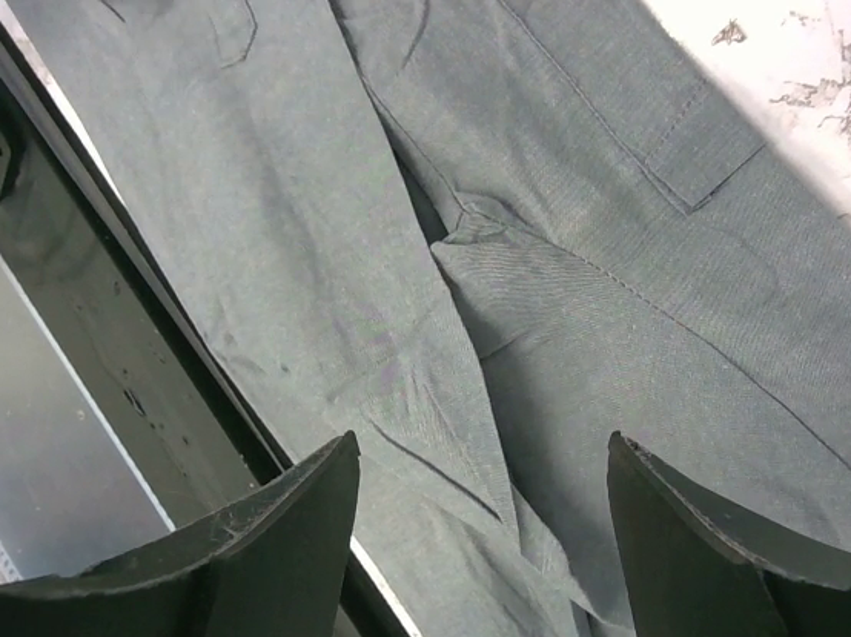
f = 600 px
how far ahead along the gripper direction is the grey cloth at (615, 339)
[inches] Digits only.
2.9
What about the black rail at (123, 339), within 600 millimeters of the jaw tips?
Yes
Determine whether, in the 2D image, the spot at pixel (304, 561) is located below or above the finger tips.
Below
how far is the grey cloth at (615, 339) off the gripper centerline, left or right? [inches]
right 2.0
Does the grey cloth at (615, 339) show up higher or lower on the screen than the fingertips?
Higher
